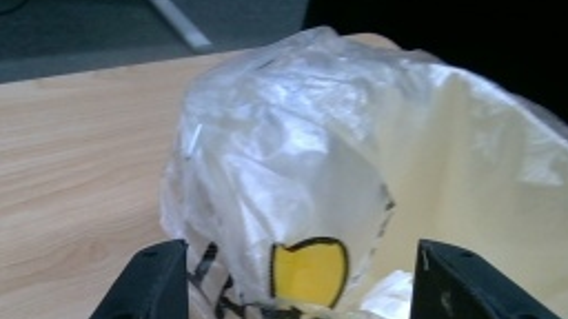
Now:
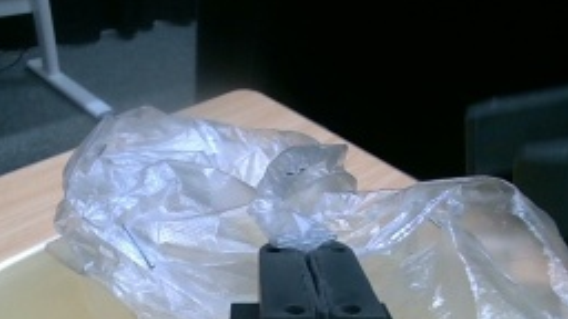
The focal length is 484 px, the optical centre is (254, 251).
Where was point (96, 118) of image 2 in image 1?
[194, 49]
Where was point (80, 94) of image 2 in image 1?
[182, 23]
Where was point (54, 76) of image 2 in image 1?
[160, 0]
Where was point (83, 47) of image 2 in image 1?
out of view
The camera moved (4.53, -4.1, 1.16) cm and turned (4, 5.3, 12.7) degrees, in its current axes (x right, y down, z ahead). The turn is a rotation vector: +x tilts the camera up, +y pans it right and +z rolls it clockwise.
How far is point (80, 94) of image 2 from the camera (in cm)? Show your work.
Same point in image 1: (182, 23)
Lens distortion: small
Without the rotation = (182, 23) rotated by (-4, -5.3, -12.7) degrees = (94, 84)
Disparity in x = 94 - 80 = 14 px
Pixels from centre = 94 - 254 = -160 px
Depth = (focal length · move right - pixels from centre · move ahead) / disparity = (484 · 4.53 - (-160) · 1.16) / 14 = (2192.52 - (-185.6)) / 14 = 2378.12 / 14 = 169.9 cm
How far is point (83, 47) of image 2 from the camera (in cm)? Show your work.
Same point in image 1: out of view, so can't triangulate
Depth by eye ≈ 206.1 cm
